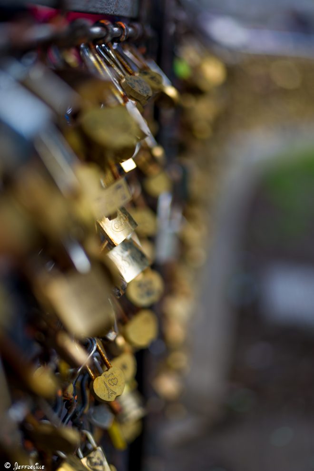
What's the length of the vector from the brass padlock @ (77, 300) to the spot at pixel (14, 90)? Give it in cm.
Straight line: 11.8 cm.
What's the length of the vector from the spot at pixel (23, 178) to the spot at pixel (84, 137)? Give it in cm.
Straight line: 6.4 cm.
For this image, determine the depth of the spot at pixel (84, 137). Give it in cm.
Estimated at 40.4 cm.
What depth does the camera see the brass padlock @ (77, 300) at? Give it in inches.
Maybe 14.4 in.
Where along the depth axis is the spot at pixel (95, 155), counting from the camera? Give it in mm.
417 mm.
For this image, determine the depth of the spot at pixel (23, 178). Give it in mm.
The spot at pixel (23, 178) sits about 352 mm away.
